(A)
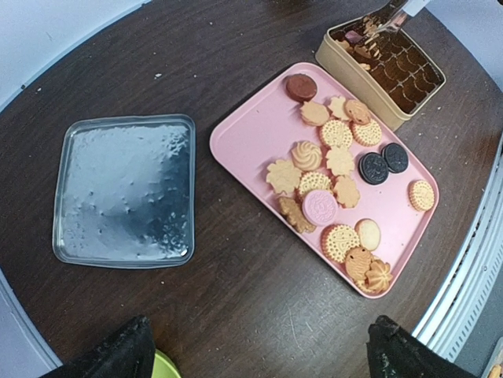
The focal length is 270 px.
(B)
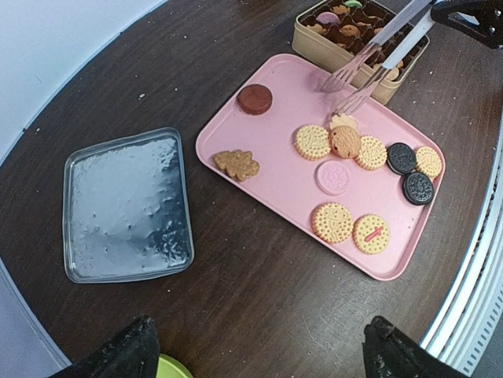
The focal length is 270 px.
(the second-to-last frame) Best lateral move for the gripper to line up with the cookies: right.
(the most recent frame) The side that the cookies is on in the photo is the right.
